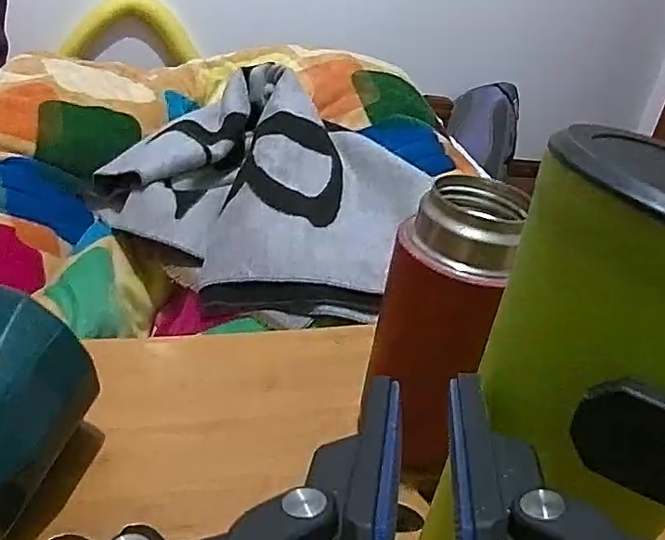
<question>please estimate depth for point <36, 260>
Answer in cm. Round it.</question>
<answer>Looks like 50 centimeters.</answer>
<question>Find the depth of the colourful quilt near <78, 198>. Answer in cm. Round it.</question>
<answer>Approximately 63 centimeters.</answer>
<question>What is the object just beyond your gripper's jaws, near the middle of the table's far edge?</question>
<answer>It's a red bottle with a bare metal neck and no lid on.</answer>
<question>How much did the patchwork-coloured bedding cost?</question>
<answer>I can't tell what the bedding cost just by looking at it.</answer>
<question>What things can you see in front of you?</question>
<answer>Red bottle, green container, teal container, wooden table, grey and black cloth, colourful quilt</answer>
